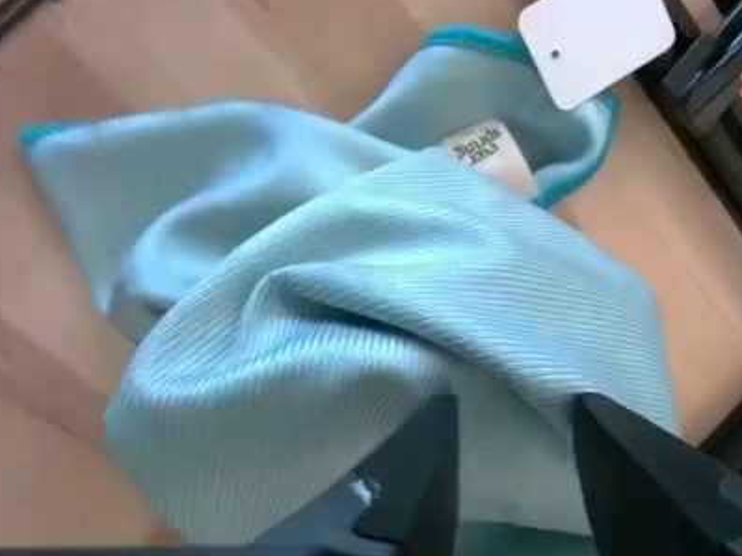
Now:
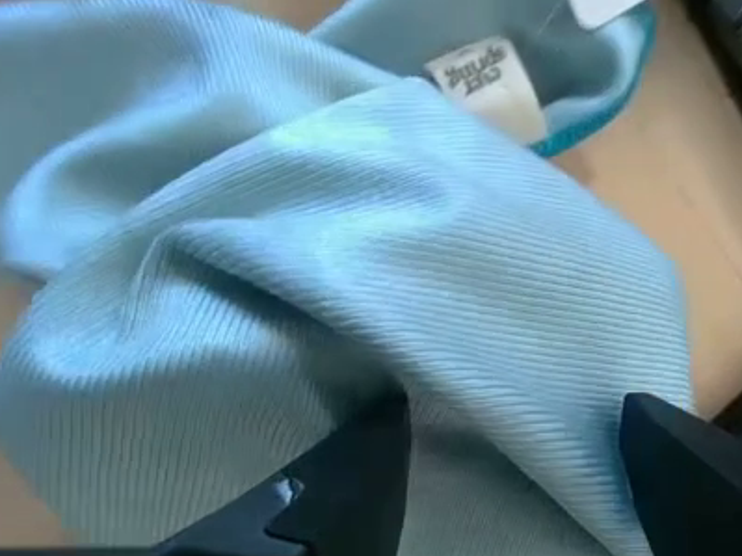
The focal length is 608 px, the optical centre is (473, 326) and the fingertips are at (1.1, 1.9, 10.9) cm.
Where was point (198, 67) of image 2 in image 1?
[269, 149]
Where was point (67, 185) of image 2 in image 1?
[173, 239]
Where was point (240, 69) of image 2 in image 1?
[301, 149]
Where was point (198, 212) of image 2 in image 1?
[289, 253]
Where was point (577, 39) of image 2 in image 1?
[556, 118]
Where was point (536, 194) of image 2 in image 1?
[550, 238]
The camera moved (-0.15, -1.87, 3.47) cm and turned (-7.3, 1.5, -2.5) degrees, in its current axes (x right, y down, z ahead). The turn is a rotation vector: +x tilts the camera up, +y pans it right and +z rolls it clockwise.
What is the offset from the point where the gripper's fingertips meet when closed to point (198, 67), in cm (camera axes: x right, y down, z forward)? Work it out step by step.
Same point in image 1: (269, 149)
Lens distortion: small
Without the rotation = (269, 149) rotated by (7.3, -1.5, 2.5) degrees = (251, 49)
Shift in x = 251 - 198 = 53 px
Pixels from centre = 251 - 473 = -222 px
Depth = (focal length * move right - pixels from centre * move ahead) / shift = (608 * (-0.15) - (-222) * 3.47) / 53 = (-91.2 - (-770.34)) / 53 = 679.14 / 53 = 12.8 cm
Right of the camera = (x - centre x) * depth / focal length = (198 - 473) * 12.8 / 608 = -5.8 cm
Down from the camera = (y - centre y) * depth / focal length = (67 - 326) * 12.8 / 608 = -5.5 cm
From the fingertips = (right, down, depth) - fingertips = (-5.8, -5.5, 12.8) - (1.1, 1.9, 10.9) = (-6.9, -7.4, 1.9) cm
Would closing now pinch that exact spot? no
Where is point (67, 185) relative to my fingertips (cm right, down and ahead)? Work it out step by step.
Same point in image 1: (173, 239)
Lens distortion: small
Without the rotation = (173, 239) rotated by (7.3, -1.5, 2.5) degrees = (150, 142)
Shift in x = 150 - 67 = 83 px
Pixels from centre = 150 - 473 = -323 px
Depth = (focal length * move right - pixels from centre * move ahead) / shift = (608 * (-0.15) - (-323) * 3.47) / 83 = (-91.2 - (-1120.81)) / 83 = 1029.61 / 83 = 12.4 cm
Right of the camera = (x - centre x) * depth / focal length = (67 - 473) * 12.4 / 608 = -8.3 cm
Down from the camera = (y - centre y) * depth / focal length = (185 - 326) * 12.4 / 608 = -2.9 cm
From the fingertips = (right, down, depth) - fingertips = (-8.3, -2.9, 12.4) - (1.1, 1.9, 10.9) = (-9.4, -4.8, 1.5) cm
Would closing now pinch that exact spot? no
